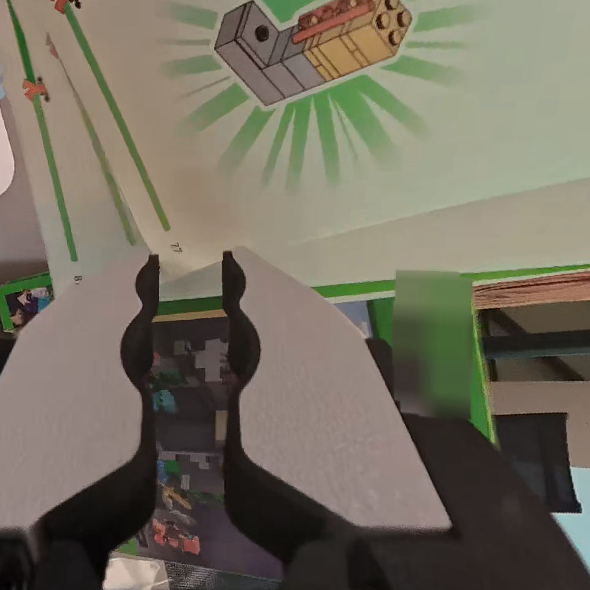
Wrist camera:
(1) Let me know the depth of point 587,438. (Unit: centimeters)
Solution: It's 463.4 cm away.
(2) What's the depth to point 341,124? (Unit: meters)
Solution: Close to 0.141 m.
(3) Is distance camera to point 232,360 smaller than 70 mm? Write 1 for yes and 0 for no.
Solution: 0
